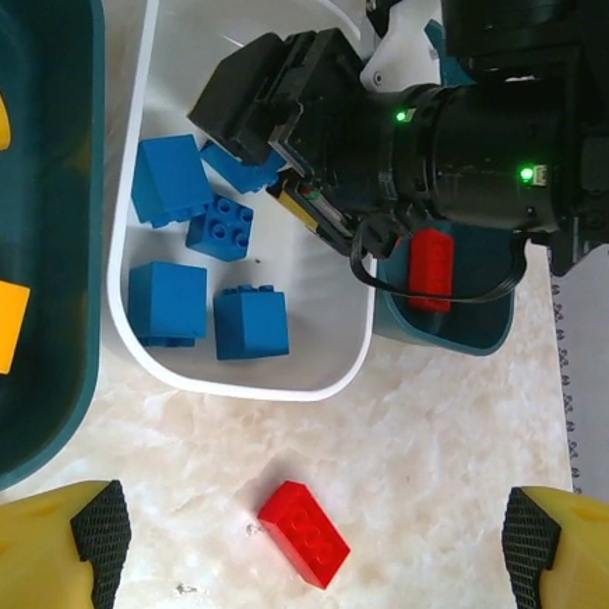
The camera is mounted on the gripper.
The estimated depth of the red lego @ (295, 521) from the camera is 340 mm.
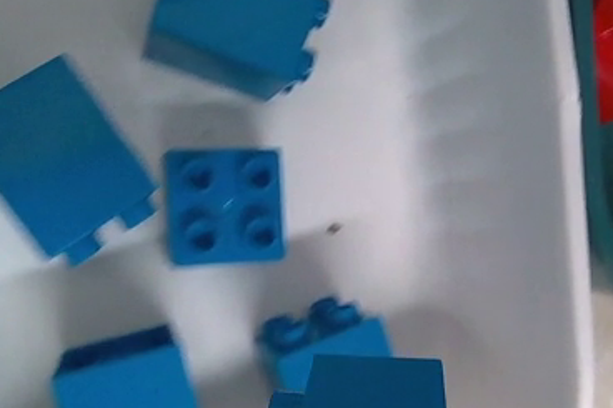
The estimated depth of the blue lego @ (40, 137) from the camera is 152 mm.
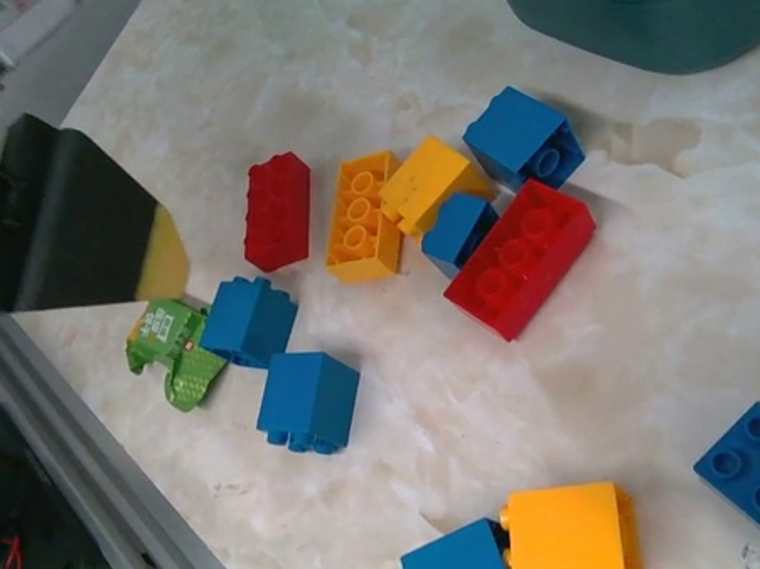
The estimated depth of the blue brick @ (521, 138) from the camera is 287 mm.
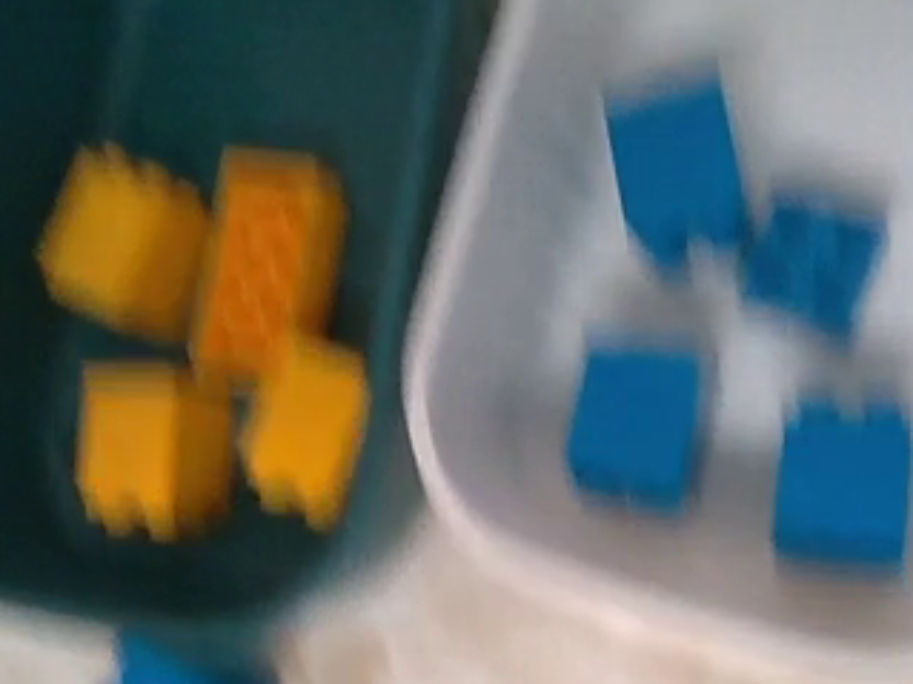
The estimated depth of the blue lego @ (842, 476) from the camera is 276 mm.
